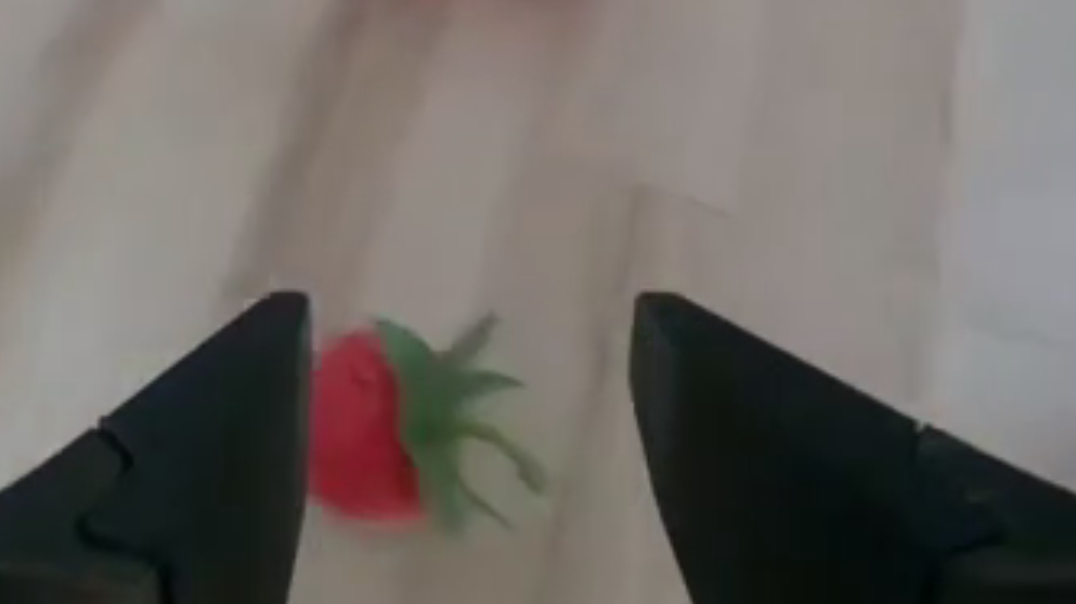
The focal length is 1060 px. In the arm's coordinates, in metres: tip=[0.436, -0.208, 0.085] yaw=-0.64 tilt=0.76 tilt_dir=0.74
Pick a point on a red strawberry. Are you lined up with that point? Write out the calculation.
Red strawberry: at (391, 433)
Spot straight below the gripper: (374, 439)
Gap right in the picture ≈ 0.002 m
Gap up in the picture ≈ 0.000 m
Picture right, in the arm's axes = (cos(yaw), sin(yaw)) = (cos(-0.64), sin(-0.64)) = (0.802, -0.597)
Picture up, in the arm's axes = (-sin(yaw), cos(yaw)) = (0.597, 0.802)
Move = gap right × picture right + gap up × picture up = 0.002 × (0.802, -0.597) + 0.000 × (0.597, 0.802) = (0.002, -0.001) m
Goal = tip + move = (0.436, -0.208) + (0.002, -0.001) = (0.438, -0.209) m
Distance to move = √(0.002² + (-0.001)²) = 0.002 m
Lined up (within 0.02 m)? 0.002 < 0.02, so yes
